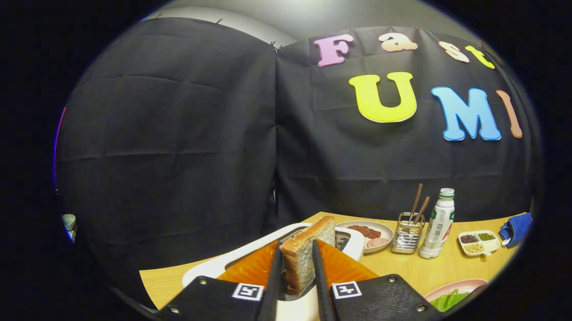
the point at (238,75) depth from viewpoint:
71 centimetres
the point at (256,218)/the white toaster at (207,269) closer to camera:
the white toaster at (207,269)
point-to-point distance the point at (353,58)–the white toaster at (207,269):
100 centimetres
